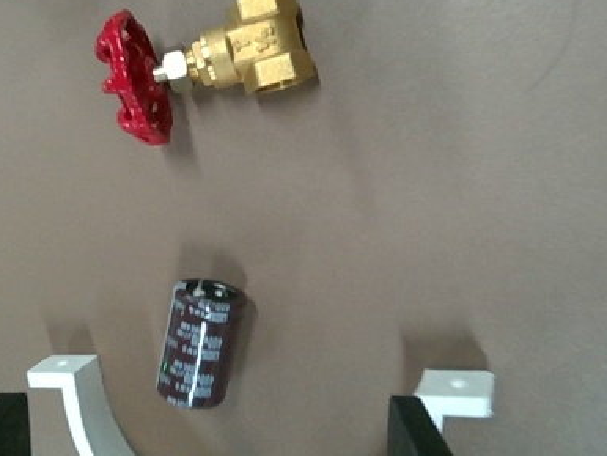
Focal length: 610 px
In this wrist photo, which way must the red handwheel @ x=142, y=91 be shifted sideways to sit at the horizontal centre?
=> right
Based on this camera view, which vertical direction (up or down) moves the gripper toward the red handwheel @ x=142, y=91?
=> up
